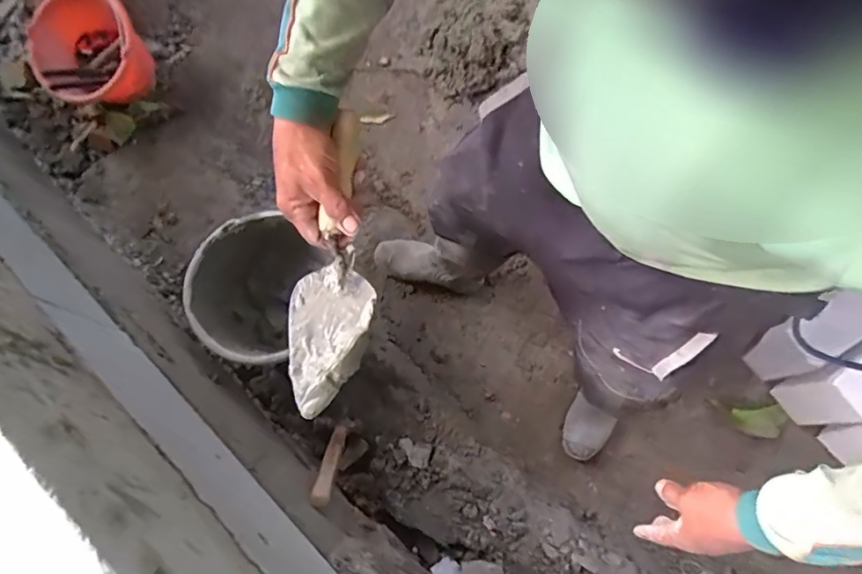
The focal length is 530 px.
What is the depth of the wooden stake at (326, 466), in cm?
98.5
